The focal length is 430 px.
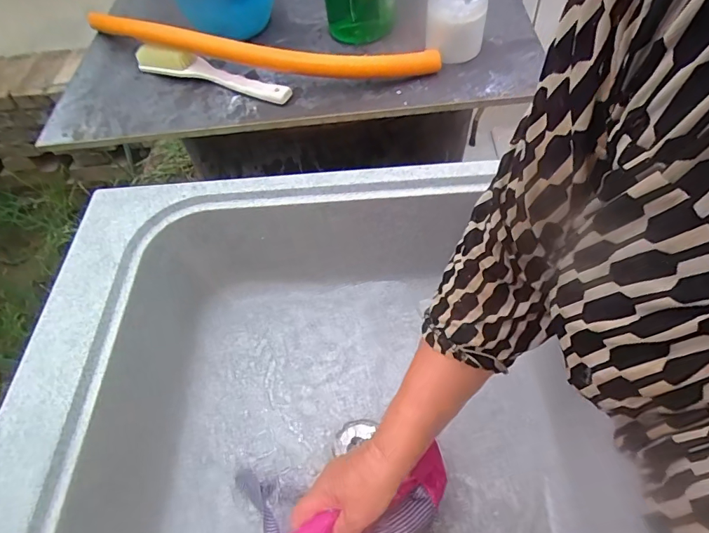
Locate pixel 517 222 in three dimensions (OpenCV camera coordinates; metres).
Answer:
(0.111, -0.031, 0.296)

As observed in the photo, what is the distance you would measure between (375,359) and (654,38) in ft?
1.476

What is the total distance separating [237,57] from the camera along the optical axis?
0.480m

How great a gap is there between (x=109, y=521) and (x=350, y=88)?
0.535 metres

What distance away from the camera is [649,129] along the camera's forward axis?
7.01 inches

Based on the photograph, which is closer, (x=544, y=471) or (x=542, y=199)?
(x=542, y=199)

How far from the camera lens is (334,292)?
600 mm

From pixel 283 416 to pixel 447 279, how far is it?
300 mm

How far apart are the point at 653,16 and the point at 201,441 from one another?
21.77 inches

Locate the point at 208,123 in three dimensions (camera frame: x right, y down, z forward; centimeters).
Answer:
(-16.9, -16.5, 48.6)

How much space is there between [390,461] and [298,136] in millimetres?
399

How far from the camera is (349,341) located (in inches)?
22.47

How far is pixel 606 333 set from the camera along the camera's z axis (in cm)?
20.6

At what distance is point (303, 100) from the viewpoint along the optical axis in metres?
0.491

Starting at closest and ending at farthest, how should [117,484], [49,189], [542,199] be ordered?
[542,199] → [117,484] → [49,189]

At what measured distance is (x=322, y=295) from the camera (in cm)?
59.9

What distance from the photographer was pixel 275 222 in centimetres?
50.3

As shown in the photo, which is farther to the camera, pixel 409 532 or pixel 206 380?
pixel 206 380

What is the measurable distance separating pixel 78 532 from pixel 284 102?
50.1 centimetres

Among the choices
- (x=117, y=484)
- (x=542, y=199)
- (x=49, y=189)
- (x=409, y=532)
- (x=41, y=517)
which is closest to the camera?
(x=542, y=199)

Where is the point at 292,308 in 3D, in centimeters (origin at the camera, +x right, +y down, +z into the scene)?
(-8.8, 5.8, 59.6)

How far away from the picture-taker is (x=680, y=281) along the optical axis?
0.577 ft

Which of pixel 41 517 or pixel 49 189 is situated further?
pixel 49 189
